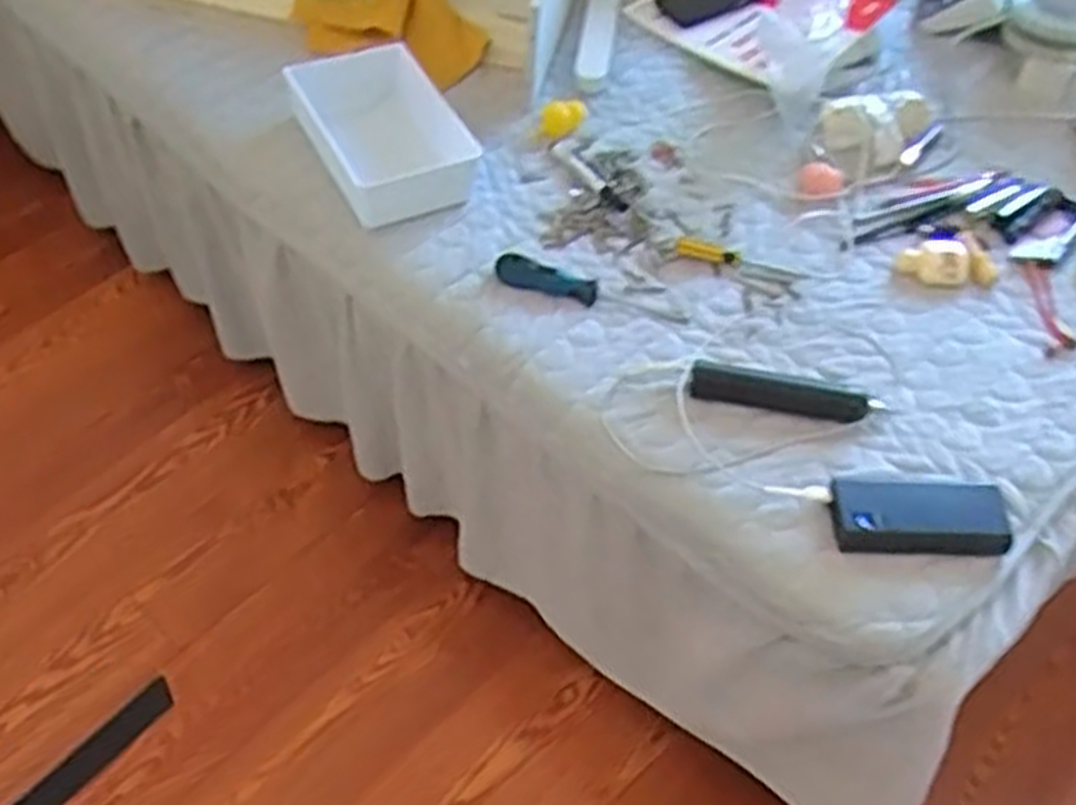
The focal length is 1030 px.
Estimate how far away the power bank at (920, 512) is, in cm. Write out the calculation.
Endpoints: (831, 515), (1009, 520)
Real size ≈ 15.1 cm
Size in the image = √((1009 − 831)² + (520 − 515)²) = 178 px
Depth = focal length × real size / size in the image = 1030 × 15.1 / 178 = 87.4 cm
